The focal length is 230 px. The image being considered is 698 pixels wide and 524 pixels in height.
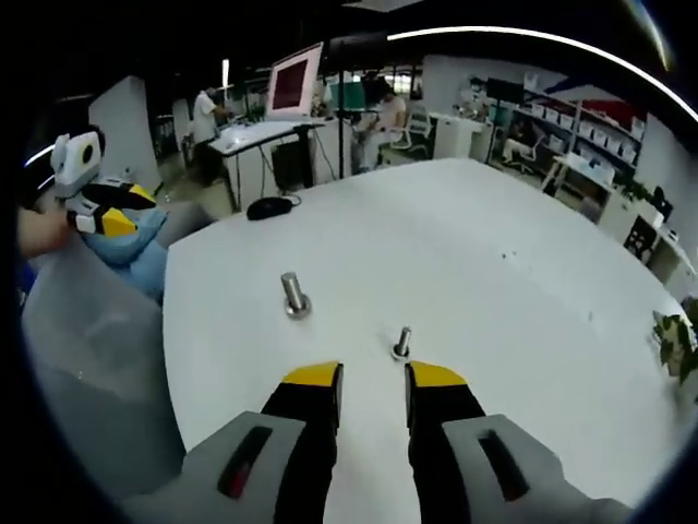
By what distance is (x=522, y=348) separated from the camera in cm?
24.2

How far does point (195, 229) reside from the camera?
2.271 feet

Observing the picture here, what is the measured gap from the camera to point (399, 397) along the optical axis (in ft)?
0.70

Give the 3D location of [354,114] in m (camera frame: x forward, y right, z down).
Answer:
(1.708, -0.087, -1.272)

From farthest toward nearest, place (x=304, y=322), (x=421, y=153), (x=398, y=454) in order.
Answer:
1. (x=421, y=153)
2. (x=304, y=322)
3. (x=398, y=454)

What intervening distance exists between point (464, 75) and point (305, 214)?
5.63 m

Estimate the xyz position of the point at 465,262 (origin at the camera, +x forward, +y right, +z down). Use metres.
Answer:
(0.377, 0.175, 0.003)

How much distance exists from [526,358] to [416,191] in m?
0.49

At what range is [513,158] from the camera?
3487 mm

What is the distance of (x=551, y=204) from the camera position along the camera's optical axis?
61.3 centimetres

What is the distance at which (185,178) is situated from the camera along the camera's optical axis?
305.7 cm

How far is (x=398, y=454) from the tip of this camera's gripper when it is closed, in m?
0.14

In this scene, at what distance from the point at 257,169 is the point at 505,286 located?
2141 millimetres

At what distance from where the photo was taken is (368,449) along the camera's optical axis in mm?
169

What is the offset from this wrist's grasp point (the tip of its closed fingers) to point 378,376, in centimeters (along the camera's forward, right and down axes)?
(10.6, 0.4, 7.2)

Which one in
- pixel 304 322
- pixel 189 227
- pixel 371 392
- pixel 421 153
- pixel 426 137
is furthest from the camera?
pixel 421 153

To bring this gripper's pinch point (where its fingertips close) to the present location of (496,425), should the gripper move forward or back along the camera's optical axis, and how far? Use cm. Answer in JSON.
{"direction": "back", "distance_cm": 7.7}

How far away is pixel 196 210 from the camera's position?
712 millimetres

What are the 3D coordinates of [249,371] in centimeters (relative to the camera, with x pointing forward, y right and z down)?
(22.8, -13.9, 13.2)

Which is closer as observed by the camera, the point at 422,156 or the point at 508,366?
the point at 508,366

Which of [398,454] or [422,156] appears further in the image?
[422,156]

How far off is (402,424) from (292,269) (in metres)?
0.28

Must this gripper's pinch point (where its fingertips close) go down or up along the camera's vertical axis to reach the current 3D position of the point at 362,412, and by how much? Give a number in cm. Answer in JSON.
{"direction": "down", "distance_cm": 10.0}

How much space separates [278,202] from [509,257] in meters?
0.52

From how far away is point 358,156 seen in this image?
7.514 feet

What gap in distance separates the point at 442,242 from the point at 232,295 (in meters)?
0.38

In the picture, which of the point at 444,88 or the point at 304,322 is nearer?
the point at 304,322
